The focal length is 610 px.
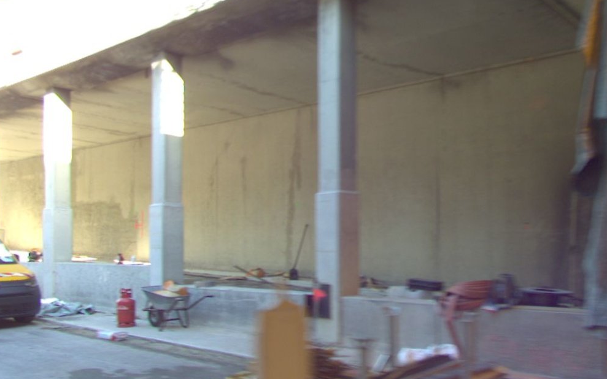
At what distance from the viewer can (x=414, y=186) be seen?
42.9 ft

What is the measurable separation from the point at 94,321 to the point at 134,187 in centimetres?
971

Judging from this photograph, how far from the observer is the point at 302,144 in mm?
15542

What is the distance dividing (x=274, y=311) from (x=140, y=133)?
12142 millimetres

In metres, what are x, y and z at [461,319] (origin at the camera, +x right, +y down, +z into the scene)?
(1.74, 1.39, 6.53)

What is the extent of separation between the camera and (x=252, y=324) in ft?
30.5

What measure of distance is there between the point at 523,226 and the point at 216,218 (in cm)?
917

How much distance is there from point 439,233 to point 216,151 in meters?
7.64

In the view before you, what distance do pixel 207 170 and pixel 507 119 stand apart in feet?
30.5

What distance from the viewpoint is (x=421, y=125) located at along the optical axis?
514 inches

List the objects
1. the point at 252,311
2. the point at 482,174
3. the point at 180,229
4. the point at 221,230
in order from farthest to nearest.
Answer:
1. the point at 221,230
2. the point at 482,174
3. the point at 180,229
4. the point at 252,311

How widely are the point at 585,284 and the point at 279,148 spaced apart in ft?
27.7

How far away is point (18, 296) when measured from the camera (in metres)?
10.7

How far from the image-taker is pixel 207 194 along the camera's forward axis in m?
18.0

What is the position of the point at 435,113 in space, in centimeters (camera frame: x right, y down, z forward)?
(280, -156, 1283)

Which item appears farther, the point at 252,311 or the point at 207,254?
the point at 207,254

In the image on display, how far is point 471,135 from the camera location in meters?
12.2

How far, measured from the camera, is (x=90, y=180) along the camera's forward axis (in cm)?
2237

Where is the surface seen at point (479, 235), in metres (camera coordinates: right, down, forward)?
(3.50, 0.88, 11.91)

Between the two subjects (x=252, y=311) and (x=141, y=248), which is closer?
(x=252, y=311)

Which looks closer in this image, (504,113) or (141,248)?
(504,113)

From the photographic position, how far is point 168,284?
10.2m

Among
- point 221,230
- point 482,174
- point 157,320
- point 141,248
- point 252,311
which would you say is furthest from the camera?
point 141,248
